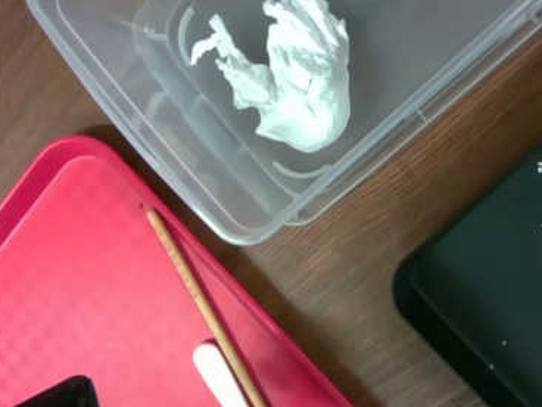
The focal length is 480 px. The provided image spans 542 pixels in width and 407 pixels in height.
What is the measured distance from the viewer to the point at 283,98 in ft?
0.936

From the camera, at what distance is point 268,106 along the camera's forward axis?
29.0cm

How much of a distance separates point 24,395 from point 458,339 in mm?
358

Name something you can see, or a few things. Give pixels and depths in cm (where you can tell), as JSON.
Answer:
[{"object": "clear tub", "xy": [112, 95]}, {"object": "crumpled tissue", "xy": [287, 71], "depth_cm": 28.6}]

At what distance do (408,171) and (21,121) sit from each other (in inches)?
11.90

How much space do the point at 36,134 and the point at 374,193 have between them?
268 mm

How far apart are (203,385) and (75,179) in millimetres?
185

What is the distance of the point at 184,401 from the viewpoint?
0.369 metres

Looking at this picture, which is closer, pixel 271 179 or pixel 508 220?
pixel 508 220

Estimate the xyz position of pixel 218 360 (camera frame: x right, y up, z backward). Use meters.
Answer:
(-0.037, -0.115, -0.351)

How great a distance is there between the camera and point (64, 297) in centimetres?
39.8

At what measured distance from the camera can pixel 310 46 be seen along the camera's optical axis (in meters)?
0.288

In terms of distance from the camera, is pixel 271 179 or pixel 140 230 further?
pixel 140 230

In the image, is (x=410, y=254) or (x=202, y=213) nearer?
(x=202, y=213)

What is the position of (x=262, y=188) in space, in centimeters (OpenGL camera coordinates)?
(-0.4, 1.0, -33.4)

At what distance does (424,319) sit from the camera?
30.5 cm

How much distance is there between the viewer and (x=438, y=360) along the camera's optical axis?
307mm

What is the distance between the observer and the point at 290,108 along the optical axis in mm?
283
